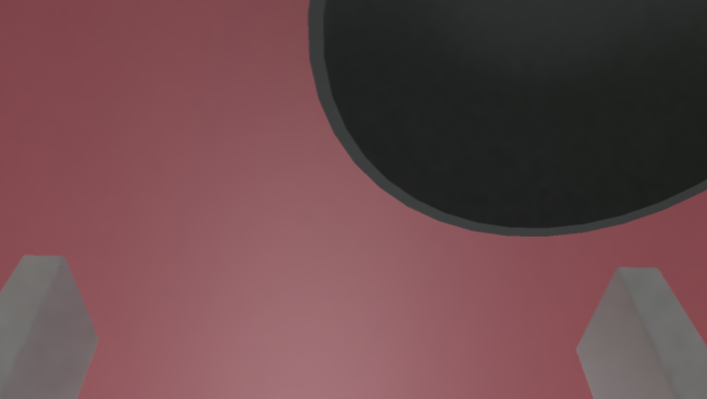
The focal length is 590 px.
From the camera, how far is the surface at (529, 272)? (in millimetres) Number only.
207
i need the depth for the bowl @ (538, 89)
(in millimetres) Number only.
156
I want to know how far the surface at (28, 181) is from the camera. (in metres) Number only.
0.182
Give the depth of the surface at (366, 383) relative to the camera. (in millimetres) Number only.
254
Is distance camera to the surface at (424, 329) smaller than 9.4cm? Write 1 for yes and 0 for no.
0
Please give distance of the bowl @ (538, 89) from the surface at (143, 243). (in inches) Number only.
5.3
